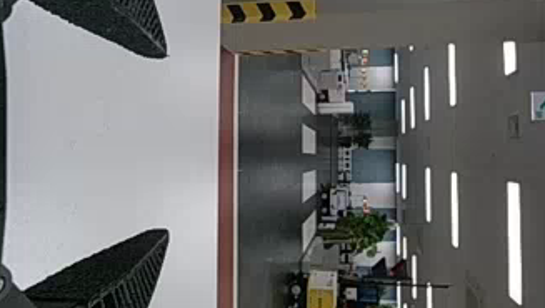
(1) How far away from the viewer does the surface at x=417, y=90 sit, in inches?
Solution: 344.9 in
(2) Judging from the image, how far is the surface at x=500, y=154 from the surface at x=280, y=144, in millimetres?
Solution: 2798 mm
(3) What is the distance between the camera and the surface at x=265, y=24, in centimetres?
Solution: 236.5 cm
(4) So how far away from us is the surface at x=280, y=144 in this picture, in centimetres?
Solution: 511.9 cm
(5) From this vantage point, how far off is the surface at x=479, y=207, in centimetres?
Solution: 481.8 cm
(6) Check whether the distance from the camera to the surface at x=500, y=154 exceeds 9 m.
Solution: No
